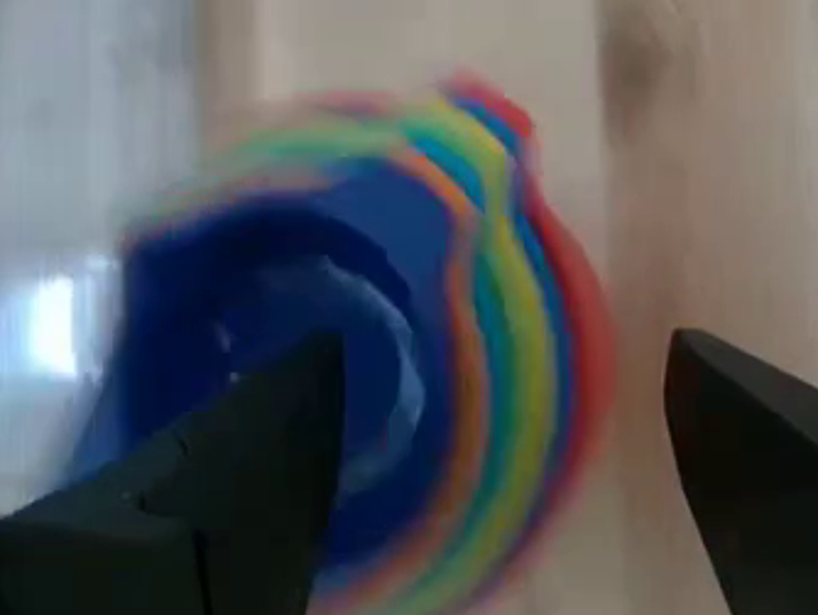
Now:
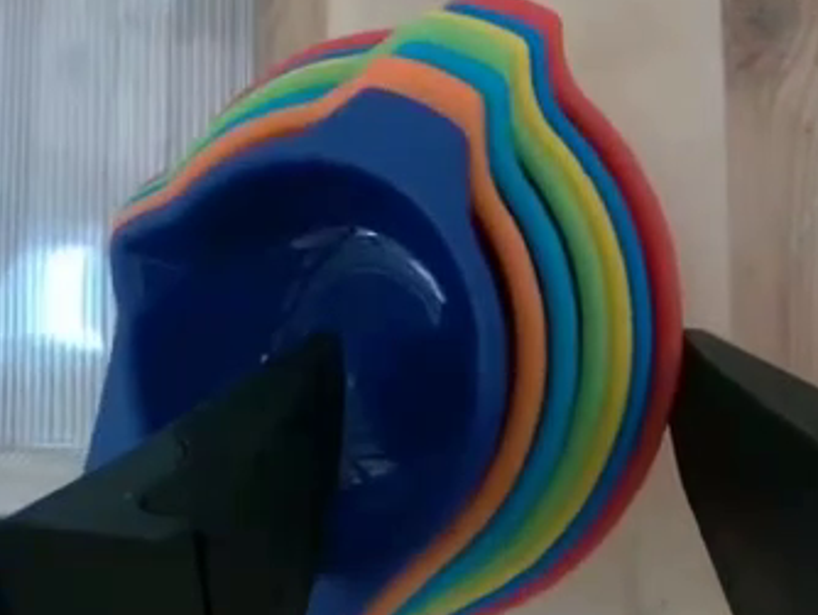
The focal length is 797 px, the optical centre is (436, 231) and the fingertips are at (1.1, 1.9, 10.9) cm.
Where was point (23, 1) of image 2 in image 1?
out of view
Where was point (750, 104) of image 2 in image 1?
[627, 148]
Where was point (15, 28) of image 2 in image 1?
out of view
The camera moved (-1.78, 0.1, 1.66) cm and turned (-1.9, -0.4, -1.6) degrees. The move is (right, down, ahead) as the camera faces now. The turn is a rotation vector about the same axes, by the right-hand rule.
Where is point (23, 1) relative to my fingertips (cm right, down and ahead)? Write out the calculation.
Match in image 1: out of view, so can't triangulate
Estimated depth ≈ 22.9 cm
Right of the camera ≈ -12.0 cm
Down from the camera ≈ -6.7 cm
Offset = (right, down, depth) - fingertips = (-12.0, -6.7, 22.9) - (1.1, 1.9, 10.9) = (-13.1, -8.6, 12.0) cm
Would the fingertips close on that exact spot? no
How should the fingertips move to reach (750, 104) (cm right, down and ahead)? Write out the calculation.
Match in image 1: (627, 148)
Lens distortion: small
Corrected for the turn = (627, 148) rotated by (1.9, 0.4, 1.6) degrees = (636, 127)
Disparity in x = 636 - 750 = -114 px
Pixels from centre = 636 - 436 = 200 px
Depth = (focal length * move right - pixels from centre * move ahead) / disparity = (797 * (-1.78) - 200 * 1.66) / (-114) = (-1418.66 - 332) / (-114) = -1750.66 / (-114) = 15.4 cm
Right of the camera = (x - centre x) * depth / focal length = (750 - 436) * 15.4 / 797 = 6.1 cm
Down from the camera = (y - centre y) * depth / focal length = (104 - 231) * 15.4 / 797 = -2.5 cm
Offset = (right, down, depth) - fingertips = (6.1, -2.5, 15.4) - (1.1, 1.9, 10.9) = (5.0, -4.4, 4.5) cm
Would the fingertips close on that exact spot? no
